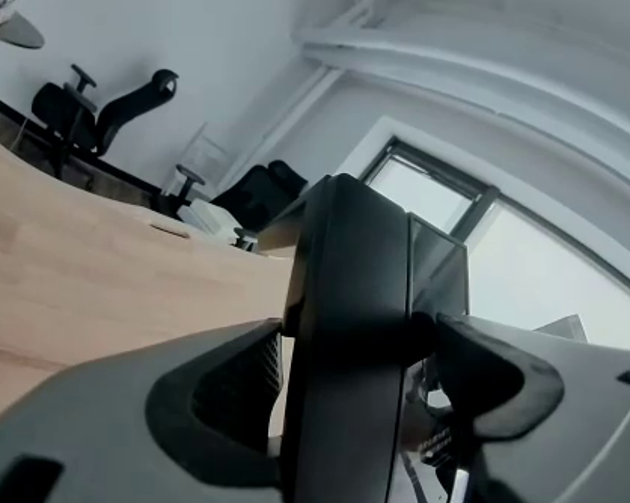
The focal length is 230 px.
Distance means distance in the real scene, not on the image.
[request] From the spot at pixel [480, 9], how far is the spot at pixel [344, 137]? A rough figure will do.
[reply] 1.8m
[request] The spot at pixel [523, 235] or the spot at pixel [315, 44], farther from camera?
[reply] the spot at pixel [315, 44]
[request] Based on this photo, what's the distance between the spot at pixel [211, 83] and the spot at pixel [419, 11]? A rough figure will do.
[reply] 2.2m
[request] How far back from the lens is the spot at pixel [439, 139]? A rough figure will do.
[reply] 1.2m
